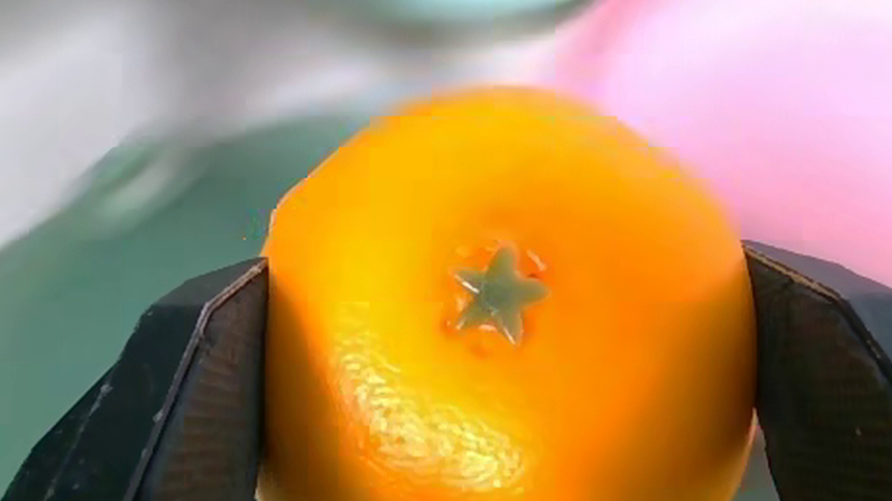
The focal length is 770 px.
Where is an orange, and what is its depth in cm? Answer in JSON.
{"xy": [511, 387], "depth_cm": 8.1}
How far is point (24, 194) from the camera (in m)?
0.26
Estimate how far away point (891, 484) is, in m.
0.06
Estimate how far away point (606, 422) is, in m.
0.08
